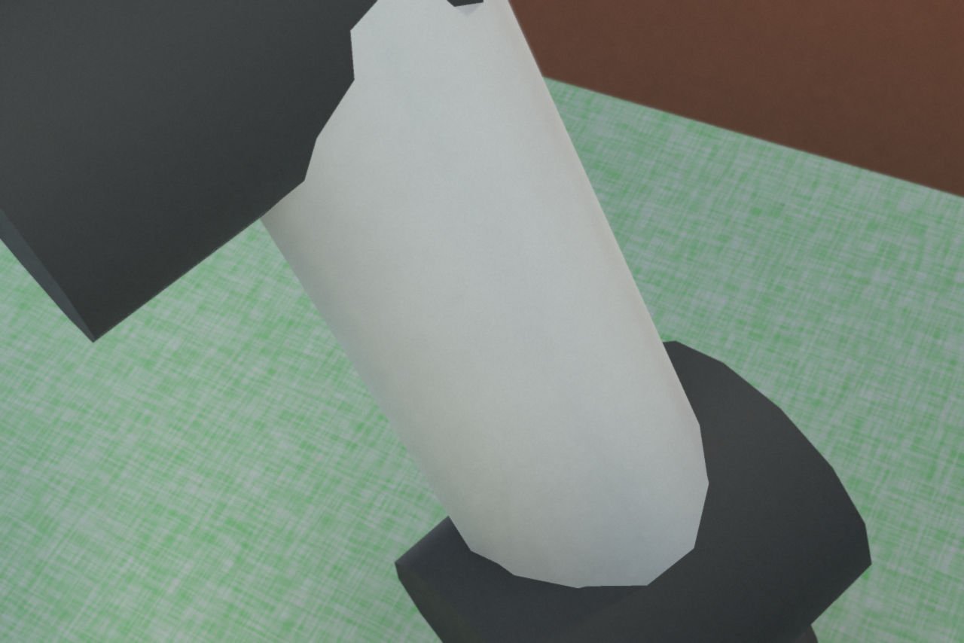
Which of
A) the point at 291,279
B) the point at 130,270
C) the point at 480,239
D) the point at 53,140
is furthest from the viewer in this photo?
the point at 291,279

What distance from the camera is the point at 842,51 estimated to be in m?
0.977

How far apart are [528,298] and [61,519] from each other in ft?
1.133

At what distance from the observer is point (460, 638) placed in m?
0.364

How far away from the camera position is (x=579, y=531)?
1.058 feet

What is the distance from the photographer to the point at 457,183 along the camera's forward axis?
26.8 centimetres

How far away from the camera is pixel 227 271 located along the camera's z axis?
24.55 inches

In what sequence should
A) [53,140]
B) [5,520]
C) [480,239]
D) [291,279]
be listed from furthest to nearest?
1. [291,279]
2. [5,520]
3. [480,239]
4. [53,140]

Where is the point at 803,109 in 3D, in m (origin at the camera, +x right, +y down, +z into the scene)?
(0.251, -0.165, 1.047)

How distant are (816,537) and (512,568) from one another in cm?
8.1

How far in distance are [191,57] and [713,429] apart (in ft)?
0.591

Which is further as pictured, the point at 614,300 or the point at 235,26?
the point at 614,300

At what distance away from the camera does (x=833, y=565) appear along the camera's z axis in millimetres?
356

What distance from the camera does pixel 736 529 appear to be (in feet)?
1.123

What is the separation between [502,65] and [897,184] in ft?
1.209

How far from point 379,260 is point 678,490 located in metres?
0.106

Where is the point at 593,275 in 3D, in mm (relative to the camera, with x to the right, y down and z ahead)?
(25, -10, 298)

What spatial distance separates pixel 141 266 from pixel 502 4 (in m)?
0.091

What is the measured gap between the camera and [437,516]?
537mm

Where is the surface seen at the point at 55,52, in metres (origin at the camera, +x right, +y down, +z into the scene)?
(-0.070, -0.044, 0.220)

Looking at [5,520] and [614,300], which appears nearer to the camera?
[614,300]

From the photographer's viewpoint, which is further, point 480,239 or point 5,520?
point 5,520

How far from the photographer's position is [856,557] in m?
0.363
